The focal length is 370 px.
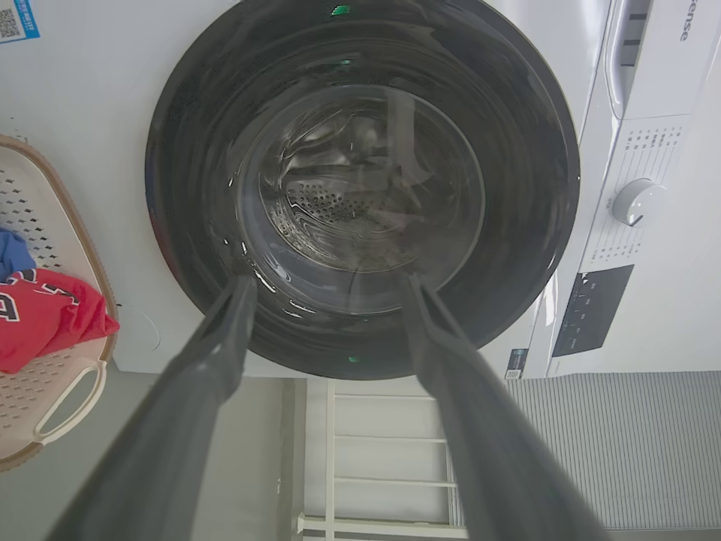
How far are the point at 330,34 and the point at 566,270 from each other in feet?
1.347

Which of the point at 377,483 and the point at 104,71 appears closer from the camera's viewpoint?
the point at 104,71

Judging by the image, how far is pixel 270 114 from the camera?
0.411 m

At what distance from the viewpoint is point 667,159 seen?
0.430 meters

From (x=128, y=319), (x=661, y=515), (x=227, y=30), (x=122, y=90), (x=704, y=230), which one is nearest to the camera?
(x=227, y=30)

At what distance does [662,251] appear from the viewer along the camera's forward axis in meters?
0.508

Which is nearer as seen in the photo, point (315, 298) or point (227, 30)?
point (227, 30)

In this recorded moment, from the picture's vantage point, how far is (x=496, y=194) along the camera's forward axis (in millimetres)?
430

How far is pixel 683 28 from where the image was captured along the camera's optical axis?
1.161 ft

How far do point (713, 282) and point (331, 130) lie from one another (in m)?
0.590

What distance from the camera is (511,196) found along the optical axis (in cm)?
42.3

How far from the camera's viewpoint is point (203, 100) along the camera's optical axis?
375 mm

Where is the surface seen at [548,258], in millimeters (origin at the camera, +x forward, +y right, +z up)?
(437, 218, 14)

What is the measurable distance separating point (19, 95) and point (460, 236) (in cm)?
57.4

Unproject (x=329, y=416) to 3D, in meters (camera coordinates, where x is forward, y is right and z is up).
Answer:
(2.074, -0.178, -0.818)

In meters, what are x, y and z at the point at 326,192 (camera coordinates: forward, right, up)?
(0.502, -0.048, 0.106)

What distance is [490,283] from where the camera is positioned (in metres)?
0.476

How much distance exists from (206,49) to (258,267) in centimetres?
26.8

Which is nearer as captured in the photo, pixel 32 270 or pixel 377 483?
pixel 32 270

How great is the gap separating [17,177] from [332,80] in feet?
1.215

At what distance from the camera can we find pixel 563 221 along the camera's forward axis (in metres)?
0.416

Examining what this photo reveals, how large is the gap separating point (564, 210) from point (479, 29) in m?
0.208

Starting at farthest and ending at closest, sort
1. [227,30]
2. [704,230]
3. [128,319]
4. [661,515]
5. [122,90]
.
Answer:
[661,515], [128,319], [704,230], [122,90], [227,30]
